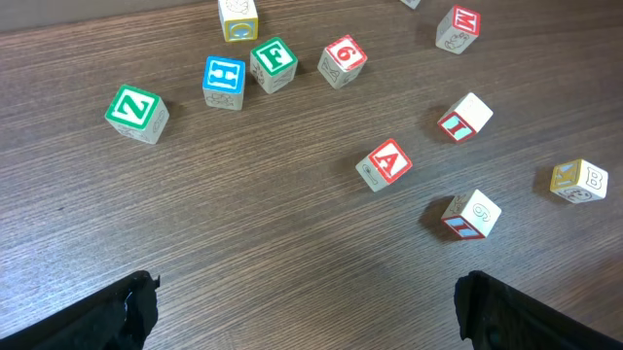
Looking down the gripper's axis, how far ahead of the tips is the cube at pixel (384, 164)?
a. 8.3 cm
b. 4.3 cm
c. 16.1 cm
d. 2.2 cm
c

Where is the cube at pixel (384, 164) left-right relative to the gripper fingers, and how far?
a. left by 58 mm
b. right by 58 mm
b

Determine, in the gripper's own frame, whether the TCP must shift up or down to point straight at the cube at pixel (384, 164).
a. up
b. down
b

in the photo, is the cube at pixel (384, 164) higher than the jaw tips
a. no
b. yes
b

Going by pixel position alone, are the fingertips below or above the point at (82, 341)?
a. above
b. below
a

